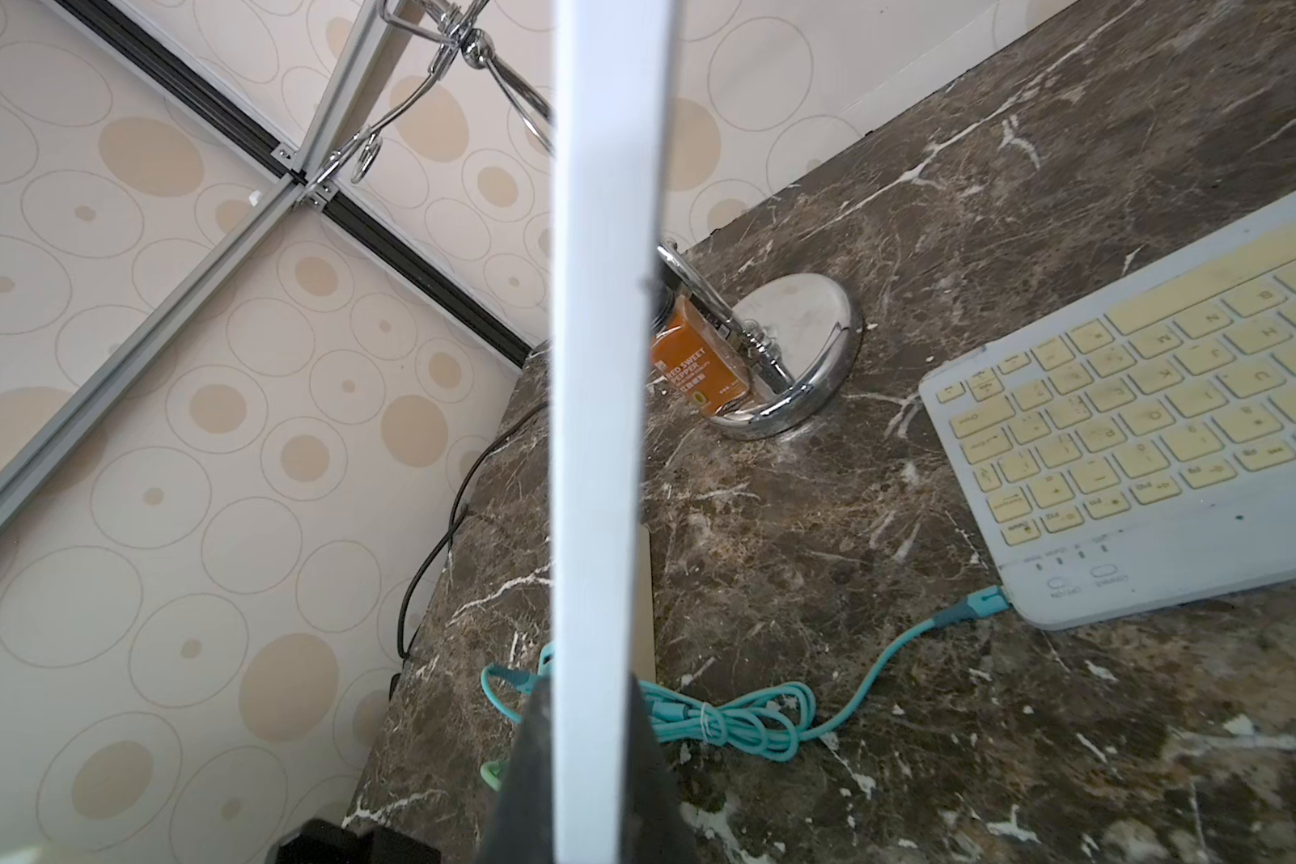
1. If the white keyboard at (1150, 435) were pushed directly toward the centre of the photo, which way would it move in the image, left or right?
left
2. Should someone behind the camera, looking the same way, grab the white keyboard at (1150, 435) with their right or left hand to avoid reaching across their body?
right
